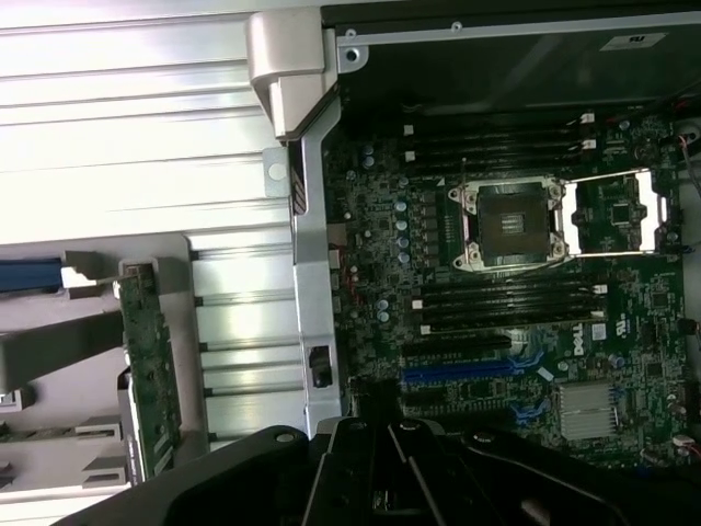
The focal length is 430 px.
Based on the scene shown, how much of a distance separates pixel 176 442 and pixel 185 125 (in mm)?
261

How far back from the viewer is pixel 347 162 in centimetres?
34.9

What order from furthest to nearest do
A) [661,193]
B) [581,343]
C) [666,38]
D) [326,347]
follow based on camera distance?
1. [581,343]
2. [661,193]
3. [666,38]
4. [326,347]

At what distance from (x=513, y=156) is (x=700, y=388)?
0.252 meters

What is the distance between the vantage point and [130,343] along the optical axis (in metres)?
0.288

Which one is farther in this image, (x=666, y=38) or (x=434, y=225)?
(x=434, y=225)

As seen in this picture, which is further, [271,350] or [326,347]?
[271,350]

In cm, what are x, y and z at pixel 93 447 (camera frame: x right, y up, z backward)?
(-21.8, -15.3, -36.3)

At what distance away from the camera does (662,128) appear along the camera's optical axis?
35.3cm

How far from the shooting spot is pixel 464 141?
34.7 centimetres

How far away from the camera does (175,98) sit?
0.362 m

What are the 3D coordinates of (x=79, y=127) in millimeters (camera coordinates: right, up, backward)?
(-230, 120, -363)

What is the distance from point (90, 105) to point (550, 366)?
0.446m

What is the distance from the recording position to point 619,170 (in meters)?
0.352

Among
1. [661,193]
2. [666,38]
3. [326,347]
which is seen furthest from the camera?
[661,193]

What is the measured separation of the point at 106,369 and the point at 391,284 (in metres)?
0.253

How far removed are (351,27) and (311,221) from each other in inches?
3.64

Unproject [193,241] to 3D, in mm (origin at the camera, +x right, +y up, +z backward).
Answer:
(-133, 23, -367)

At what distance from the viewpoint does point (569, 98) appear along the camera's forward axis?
333mm

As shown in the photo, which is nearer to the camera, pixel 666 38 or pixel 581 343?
pixel 666 38

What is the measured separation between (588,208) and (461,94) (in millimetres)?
145

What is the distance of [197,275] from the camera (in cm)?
36.8

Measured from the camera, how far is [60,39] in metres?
0.361
